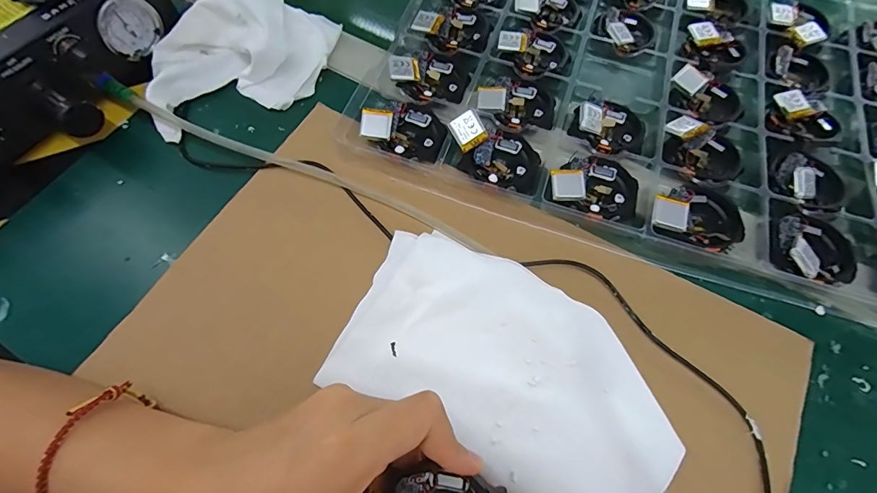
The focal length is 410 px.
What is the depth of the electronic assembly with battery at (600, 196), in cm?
28.5
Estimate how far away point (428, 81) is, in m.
0.315
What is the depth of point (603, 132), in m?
0.296
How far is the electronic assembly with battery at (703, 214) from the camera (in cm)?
27.5
